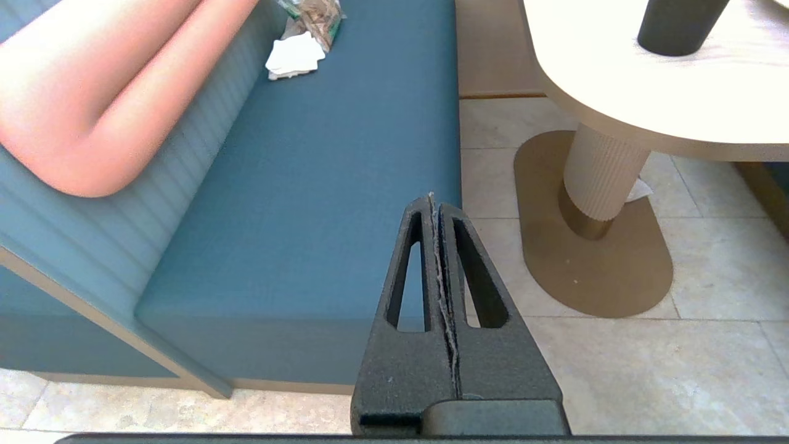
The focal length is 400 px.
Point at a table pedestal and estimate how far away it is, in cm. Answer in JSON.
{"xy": [600, 179], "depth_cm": 98.7}
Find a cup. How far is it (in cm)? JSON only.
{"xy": [674, 24], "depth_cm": 40.0}
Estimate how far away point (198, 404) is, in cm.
96.1
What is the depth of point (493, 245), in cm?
116.0
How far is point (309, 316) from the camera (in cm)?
63.7
